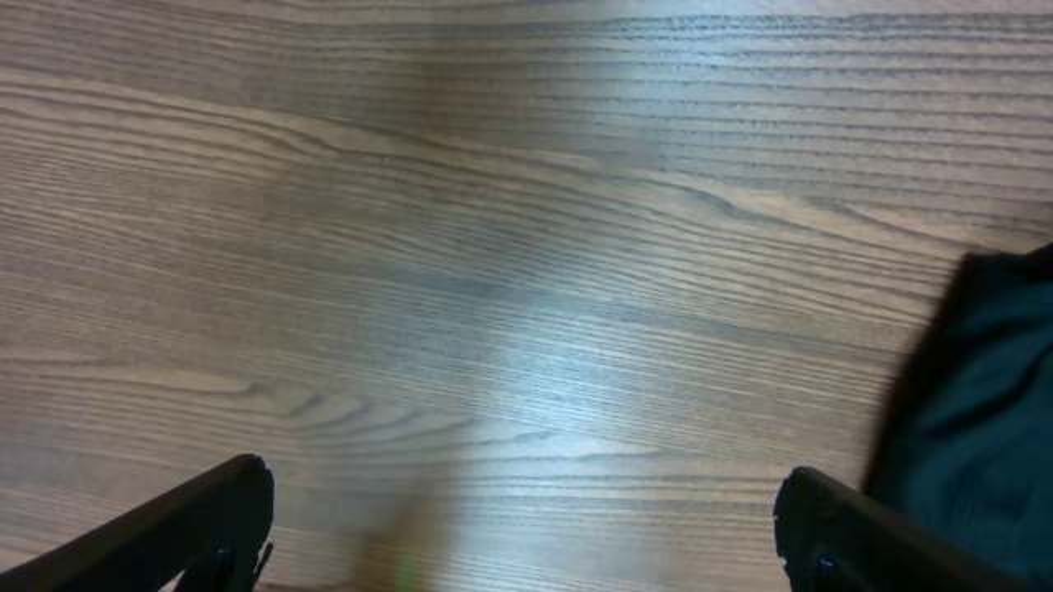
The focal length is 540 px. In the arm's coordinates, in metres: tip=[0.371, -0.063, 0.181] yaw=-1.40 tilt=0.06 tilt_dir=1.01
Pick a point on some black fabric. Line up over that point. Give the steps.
Black fabric: at (963, 461)
Spot straight below the gripper: (544, 212)
Gap right in the picture: about 0.223 m
Gap up in the picture: about -0.120 m
Picture right, in the arm's axes = (cos(yaw), sin(yaw)) = (cos(-1.40), sin(-1.40)) = (0.170, -0.985)
Picture up, in the arm's axes = (-sin(yaw), cos(yaw)) = (0.985, 0.170)
Move = gap right * picture right + gap up * picture up = 0.223 * (0.170, -0.985) + (-0.120) * (0.985, 0.170) = (-0.080, -0.240) m
Goal = tip + move = (0.371, -0.063) + (-0.080, -0.240) = (0.291, -0.303) m
Distance to move = sqrt((-0.080)^2 + (-0.240)^2) = 0.253 m
Lined up to begin with (within 0.02 m)? 0.253 >= 0.02, so no
